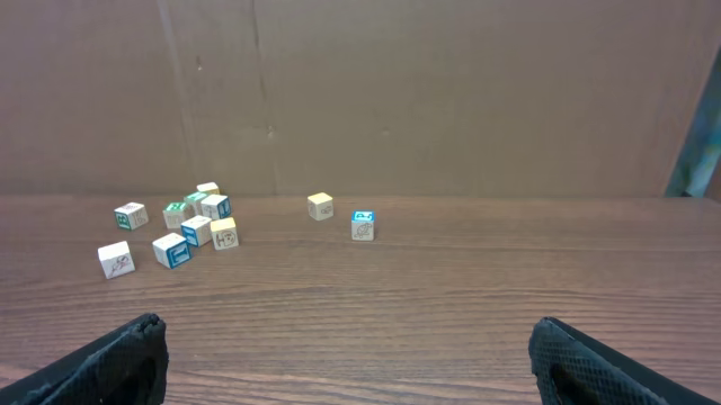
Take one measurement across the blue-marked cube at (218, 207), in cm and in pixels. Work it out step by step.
Physical size ~ 4.0 cm
Opposite edges: (202, 207), (230, 207)
Size in the image = 230 - 202 = 28 px
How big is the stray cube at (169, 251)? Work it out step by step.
Physical size ~ 4.0 cm
Opposite edges: (156, 258), (187, 242)
Size in the image = sqrt((187 - 156)**2 + (258 - 242)**2) = 35 px
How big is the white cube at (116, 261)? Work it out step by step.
Physical size ~ 3.6 cm
Opposite edges: (111, 245), (121, 274)
Size in the image = sqrt((121 - 111)**2 + (274 - 245)**2) = 31 px
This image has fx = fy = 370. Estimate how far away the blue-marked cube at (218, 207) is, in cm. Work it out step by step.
Distance = focal length * physical size / size in the image = 370 * 4.0 / 28 = 52.9 cm
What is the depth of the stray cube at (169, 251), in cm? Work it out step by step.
Distance = focal length * physical size / size in the image = 370 * 4.0 / 35 = 42.3 cm
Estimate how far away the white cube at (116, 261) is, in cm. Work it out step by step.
Distance = focal length * physical size / size in the image = 370 * 3.6 / 31 = 43.0 cm
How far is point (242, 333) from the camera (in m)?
0.344
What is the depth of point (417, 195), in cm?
64.3
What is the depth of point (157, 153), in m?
0.650
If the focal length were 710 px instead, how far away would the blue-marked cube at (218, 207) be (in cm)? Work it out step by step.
Distance = focal length * physical size / size in the image = 710 * 4.0 / 28 = 101.4 cm
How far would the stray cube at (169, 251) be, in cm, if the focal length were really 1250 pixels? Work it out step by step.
Distance = focal length * physical size / size in the image = 1250 * 4.0 / 35 = 142.9 cm
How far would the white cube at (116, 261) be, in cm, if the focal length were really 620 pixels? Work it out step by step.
Distance = focal length * physical size / size in the image = 620 * 3.6 / 31 = 72.0 cm
